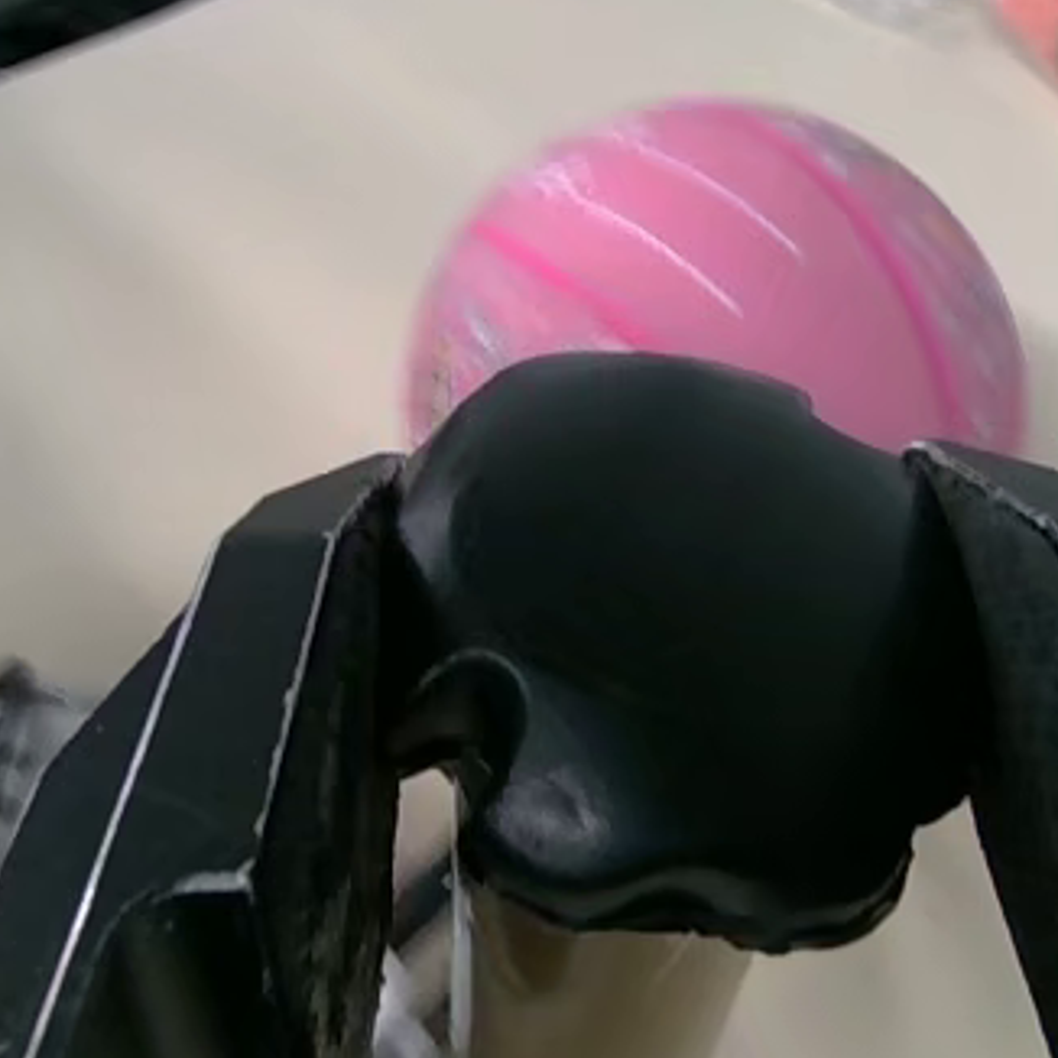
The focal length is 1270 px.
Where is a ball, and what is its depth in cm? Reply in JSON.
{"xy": [741, 235], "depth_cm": 32.1}
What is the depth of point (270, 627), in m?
0.069
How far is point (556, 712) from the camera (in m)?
0.074
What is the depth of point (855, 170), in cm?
33.8
